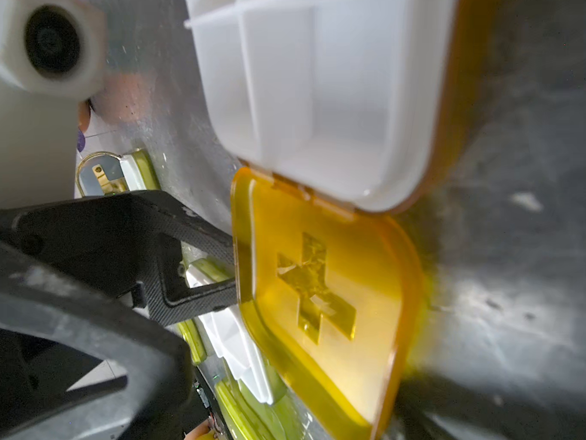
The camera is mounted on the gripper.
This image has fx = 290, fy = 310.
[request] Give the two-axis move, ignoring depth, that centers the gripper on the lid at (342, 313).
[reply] right by 0.7 inches / up by 1.3 inches
